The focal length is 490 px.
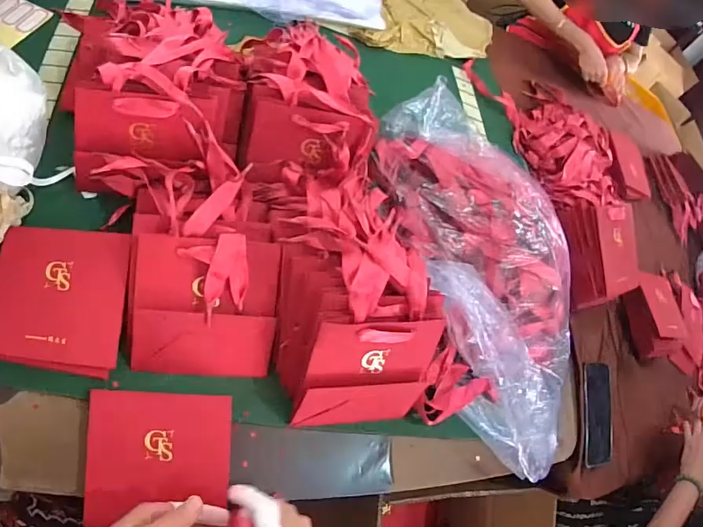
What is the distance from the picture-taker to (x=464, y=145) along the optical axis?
0.602 meters

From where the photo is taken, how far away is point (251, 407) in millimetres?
469

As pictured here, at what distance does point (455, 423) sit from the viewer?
56.3cm

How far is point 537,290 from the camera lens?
589 mm

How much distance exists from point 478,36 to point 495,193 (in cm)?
52.4

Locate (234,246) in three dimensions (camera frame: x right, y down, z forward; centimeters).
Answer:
(-10.8, -1.6, 44.1)

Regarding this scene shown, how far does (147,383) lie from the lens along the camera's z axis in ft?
1.413

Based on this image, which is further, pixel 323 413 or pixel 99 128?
pixel 323 413

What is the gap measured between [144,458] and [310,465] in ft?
0.582

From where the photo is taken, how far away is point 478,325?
1.613 ft

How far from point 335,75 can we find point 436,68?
1.298 ft

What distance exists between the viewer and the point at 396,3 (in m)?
0.853

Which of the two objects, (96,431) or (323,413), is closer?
(96,431)

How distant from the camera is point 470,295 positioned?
513mm

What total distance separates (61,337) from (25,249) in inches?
4.05

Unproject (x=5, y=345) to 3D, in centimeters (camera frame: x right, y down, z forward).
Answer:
(-32.1, 7.7, 36.6)

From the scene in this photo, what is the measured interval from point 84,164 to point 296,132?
0.227 m

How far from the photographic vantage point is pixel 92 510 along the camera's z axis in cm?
36.3

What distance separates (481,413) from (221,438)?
32.7 cm

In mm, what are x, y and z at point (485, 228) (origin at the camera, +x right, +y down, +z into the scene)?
(166, -43, 574)
